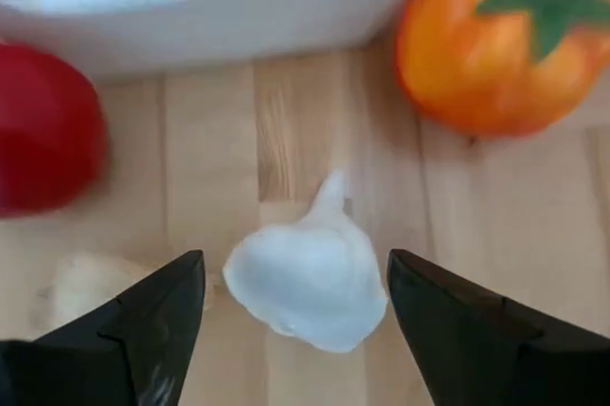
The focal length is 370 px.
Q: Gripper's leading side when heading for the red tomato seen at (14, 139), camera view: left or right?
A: left
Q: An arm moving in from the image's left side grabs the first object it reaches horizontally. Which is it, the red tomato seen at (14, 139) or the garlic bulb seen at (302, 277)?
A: the red tomato
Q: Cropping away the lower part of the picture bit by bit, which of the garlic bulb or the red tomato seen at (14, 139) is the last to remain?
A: the red tomato
